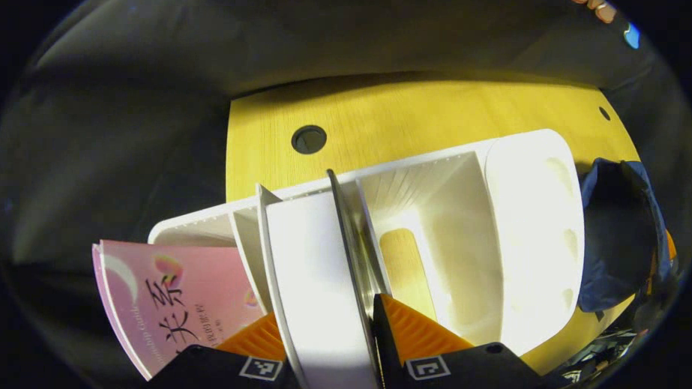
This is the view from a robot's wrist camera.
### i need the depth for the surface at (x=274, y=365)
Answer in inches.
2.5in.

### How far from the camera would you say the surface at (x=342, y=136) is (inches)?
14.0in.

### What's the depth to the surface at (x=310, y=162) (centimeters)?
35.0cm.

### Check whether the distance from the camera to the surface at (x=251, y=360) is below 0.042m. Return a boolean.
False

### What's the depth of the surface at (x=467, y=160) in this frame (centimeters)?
15.8cm.

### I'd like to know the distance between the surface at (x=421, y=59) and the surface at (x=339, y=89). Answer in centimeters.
15.2cm.

